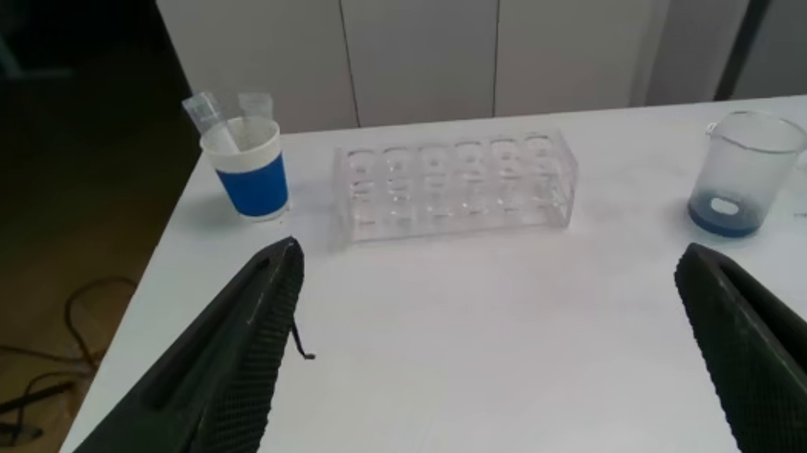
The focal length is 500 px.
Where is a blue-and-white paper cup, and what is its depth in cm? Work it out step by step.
Pixel: (252, 168)
Endpoints: (237, 119), (251, 218)
Size in the image = sqrt((251 - 237)**2 + (218 - 119)**2) = 100 px
Physical size ~ 10.4 cm
Distance from the camera = focal length * physical size / size in the image = 500 * 10.4 / 100 = 52.0 cm
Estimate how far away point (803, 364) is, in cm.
8.2
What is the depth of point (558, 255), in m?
0.494
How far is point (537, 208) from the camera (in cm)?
51.6
